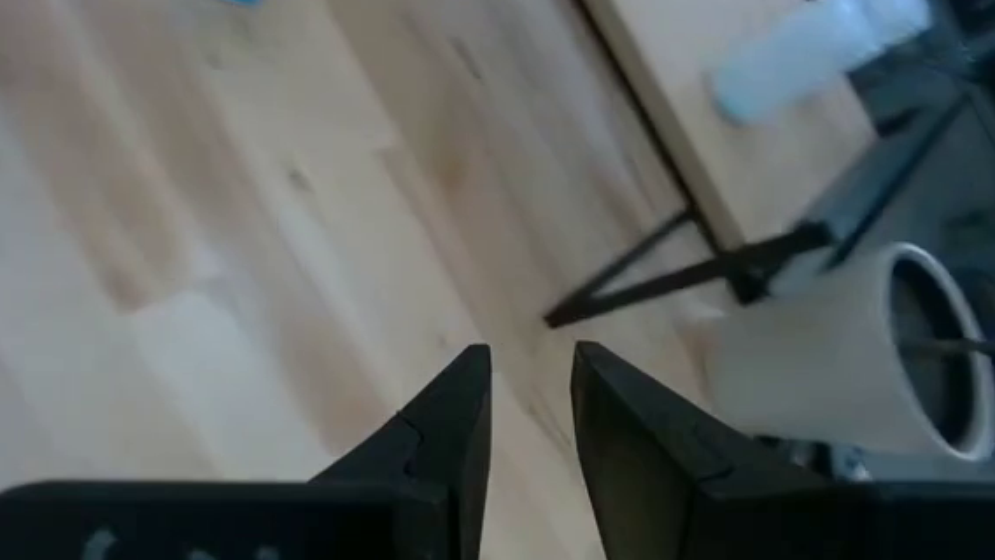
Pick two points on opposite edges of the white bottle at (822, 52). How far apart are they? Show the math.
Physical size: about 3.3 cm
Edge pixels: (799, 11), (837, 78)
Size in the image = sqrt((837 - 799)^2 + (78 - 11)^2) = 77 px
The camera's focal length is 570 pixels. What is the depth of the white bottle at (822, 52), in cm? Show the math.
Depth = focal length * physical size / size in the image = 570 * 3.3 / 77 = 24.4 cm
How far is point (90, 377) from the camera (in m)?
0.227
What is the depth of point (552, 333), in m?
0.364
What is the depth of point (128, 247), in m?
0.247
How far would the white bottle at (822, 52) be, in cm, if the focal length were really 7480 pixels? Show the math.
Depth = focal length * physical size / size in the image = 7480 * 3.3 / 77 = 320.6 cm
